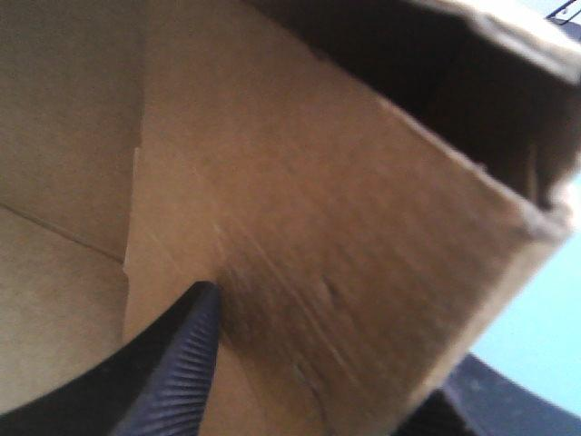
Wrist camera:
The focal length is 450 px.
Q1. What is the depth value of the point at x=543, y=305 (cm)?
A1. 27.5cm

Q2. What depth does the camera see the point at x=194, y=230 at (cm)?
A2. 13.3cm

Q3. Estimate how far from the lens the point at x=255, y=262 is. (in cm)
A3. 11.0cm

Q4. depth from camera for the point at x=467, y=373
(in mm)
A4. 78mm

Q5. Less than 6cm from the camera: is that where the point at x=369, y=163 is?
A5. nope

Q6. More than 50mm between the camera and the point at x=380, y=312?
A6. yep

